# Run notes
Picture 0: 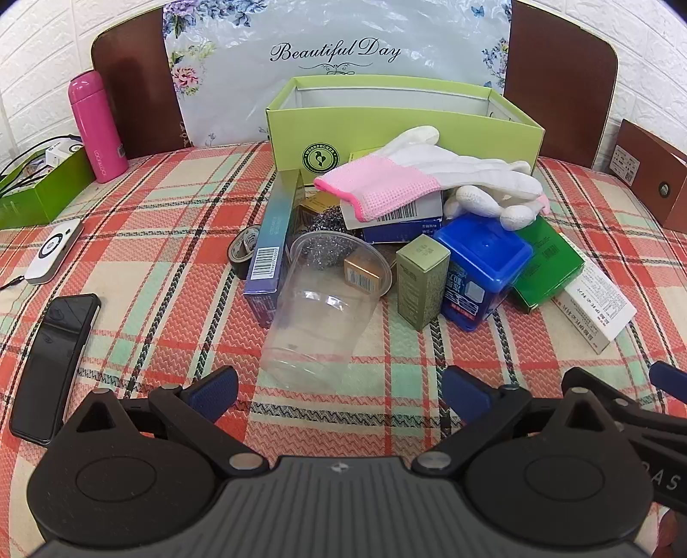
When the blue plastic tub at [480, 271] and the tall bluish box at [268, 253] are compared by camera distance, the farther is the tall bluish box.
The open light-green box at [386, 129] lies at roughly 26.3 centimeters from the camera.
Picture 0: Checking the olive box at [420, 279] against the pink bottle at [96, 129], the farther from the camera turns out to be the pink bottle.
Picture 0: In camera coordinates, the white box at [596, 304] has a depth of 19.1 centimeters.
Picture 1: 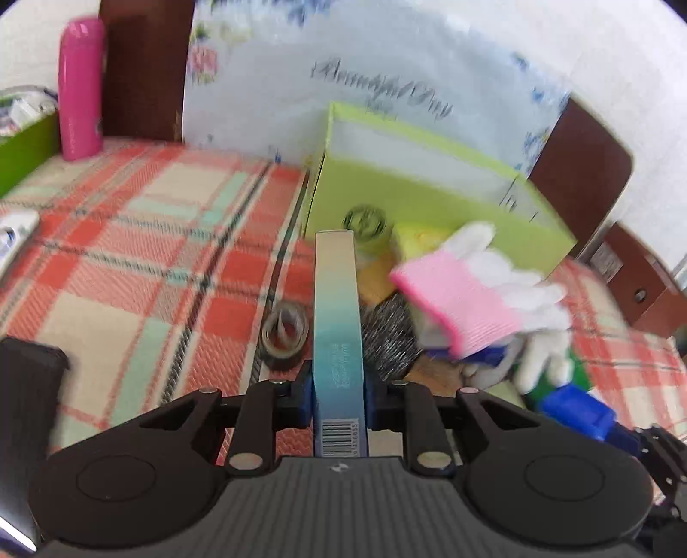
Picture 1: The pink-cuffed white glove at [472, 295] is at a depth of 17.9 centimeters.
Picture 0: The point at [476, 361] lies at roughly 18.7 centimeters from the camera.
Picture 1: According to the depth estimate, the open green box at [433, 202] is 24.3 centimeters from the camera.
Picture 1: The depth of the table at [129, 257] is 21.0 centimeters.
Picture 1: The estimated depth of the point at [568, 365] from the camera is 18.1 centimeters.
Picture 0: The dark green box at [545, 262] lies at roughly 20.1 centimeters from the camera.
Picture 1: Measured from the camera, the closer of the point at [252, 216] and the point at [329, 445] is the point at [329, 445].
